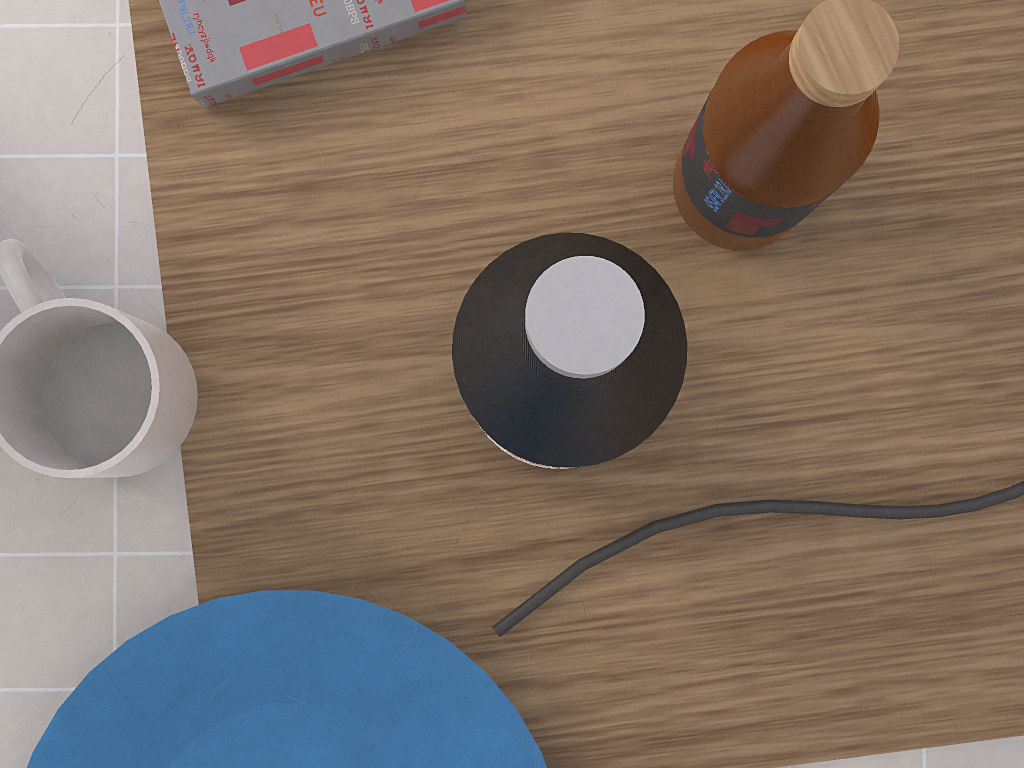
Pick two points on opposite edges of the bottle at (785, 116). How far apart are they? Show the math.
Actual size ~ 5.8 cm
Edge pixels: (732, 58), (844, 181)
Apparent size = sqrt((844 - 732)**2 + (181 - 58)**2) = 166 px
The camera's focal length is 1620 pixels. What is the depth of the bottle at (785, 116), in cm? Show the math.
Distance = focal length * actual size / apparent size = 1620 * 5.8 / 166 = 56.6 cm
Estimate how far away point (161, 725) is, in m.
0.69
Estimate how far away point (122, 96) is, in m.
0.72
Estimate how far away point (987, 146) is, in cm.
71.4
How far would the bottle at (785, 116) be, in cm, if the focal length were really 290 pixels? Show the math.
Distance = focal length * actual size / apparent size = 290 * 5.8 / 166 = 10.1 cm
